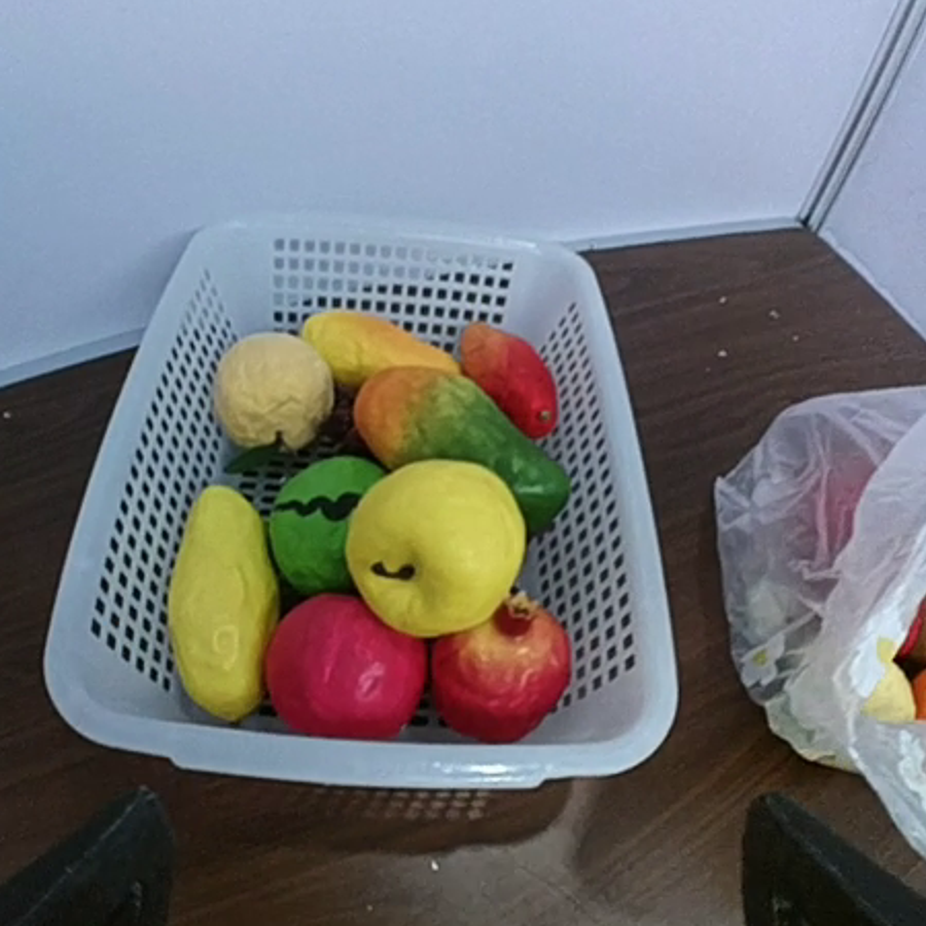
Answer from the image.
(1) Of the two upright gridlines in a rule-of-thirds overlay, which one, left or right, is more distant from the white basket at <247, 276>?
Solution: Right.
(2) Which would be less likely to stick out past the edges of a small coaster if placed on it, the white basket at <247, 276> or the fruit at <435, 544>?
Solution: The fruit.
